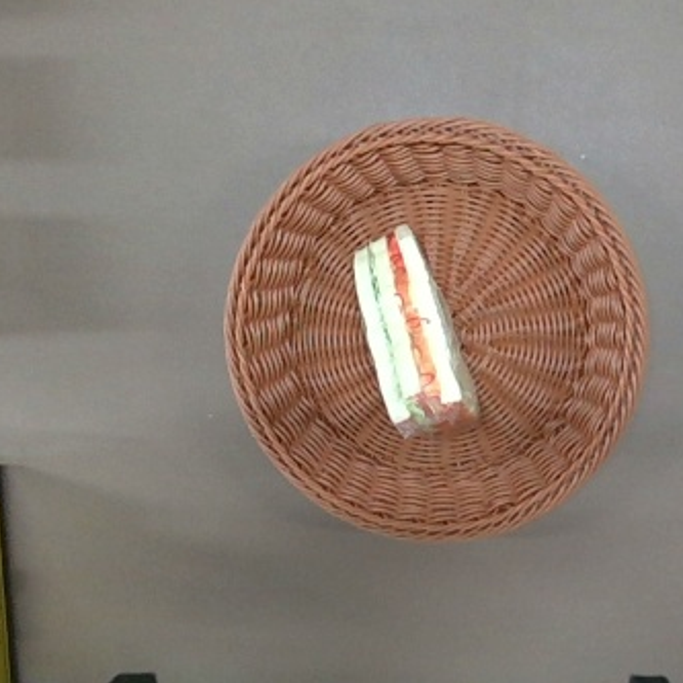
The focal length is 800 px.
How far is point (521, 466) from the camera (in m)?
0.60
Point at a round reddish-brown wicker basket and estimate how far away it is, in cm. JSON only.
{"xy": [532, 263], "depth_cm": 57.8}
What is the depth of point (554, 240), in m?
0.57
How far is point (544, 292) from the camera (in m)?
0.58
